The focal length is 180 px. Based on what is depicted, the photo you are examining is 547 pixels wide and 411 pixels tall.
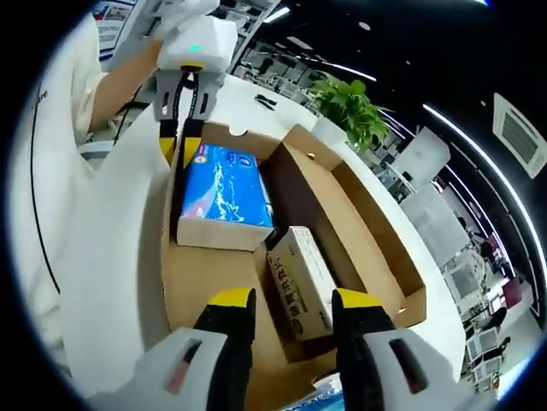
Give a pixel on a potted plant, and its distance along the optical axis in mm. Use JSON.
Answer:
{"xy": [346, 107], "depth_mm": 561}

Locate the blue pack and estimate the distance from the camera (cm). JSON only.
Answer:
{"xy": [224, 190], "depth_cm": 18.2}

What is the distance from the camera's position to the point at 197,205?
152mm

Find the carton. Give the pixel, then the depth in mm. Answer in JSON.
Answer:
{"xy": [301, 278], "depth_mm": 167}

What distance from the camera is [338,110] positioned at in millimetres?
580

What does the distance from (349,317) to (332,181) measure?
10.77 inches

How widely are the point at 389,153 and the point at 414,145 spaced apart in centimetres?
83.1

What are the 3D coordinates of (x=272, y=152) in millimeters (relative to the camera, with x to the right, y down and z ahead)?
(-25, -92, 284)

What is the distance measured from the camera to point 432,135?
351.9cm

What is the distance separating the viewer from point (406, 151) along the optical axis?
163.21 inches

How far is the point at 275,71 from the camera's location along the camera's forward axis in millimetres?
4176

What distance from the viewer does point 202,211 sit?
15.2 centimetres

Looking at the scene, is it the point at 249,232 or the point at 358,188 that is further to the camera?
the point at 358,188

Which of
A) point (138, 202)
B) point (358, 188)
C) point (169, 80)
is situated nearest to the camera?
point (169, 80)

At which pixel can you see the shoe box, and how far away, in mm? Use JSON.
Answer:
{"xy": [367, 214], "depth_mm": 306}

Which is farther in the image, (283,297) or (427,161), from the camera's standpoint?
(427,161)

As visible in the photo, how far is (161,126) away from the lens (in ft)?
0.505

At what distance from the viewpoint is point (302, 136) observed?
290mm

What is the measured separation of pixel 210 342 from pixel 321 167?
341mm

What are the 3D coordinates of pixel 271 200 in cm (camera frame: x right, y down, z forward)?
(-2.4, -1.2, 25.9)

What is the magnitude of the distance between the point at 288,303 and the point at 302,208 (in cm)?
11.3
